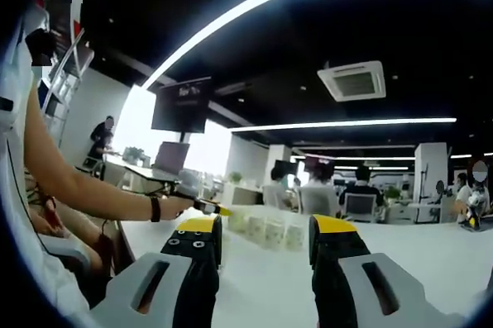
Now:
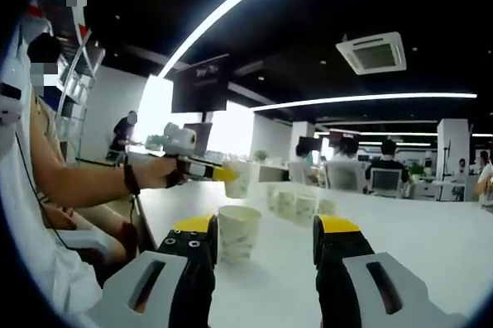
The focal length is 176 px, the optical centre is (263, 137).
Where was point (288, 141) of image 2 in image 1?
[264, 164]
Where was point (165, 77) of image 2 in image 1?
[149, 89]
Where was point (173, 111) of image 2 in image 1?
[153, 127]
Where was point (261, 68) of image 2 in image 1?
[243, 89]
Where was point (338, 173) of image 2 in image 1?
[311, 199]
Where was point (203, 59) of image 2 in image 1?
[186, 78]
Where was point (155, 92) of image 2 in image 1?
[137, 102]
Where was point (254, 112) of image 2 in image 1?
[232, 133]
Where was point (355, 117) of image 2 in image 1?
[332, 142]
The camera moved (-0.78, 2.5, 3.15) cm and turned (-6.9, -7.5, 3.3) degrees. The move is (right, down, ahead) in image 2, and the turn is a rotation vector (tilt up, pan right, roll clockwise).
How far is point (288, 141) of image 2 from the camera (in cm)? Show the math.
In image 1: (264, 164)
Lens distortion: small
Without the rotation = (264, 164) rotated by (6.9, 7.5, -3.3) degrees = (288, 142)
Parallax in y = 142 − 141 = 1 px, too small to triangulate
Depth by eye ≈ 668.0 cm
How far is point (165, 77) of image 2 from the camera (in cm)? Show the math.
In image 1: (149, 89)
Lens distortion: too large to triangulate
Depth by eye ≈ 436.5 cm
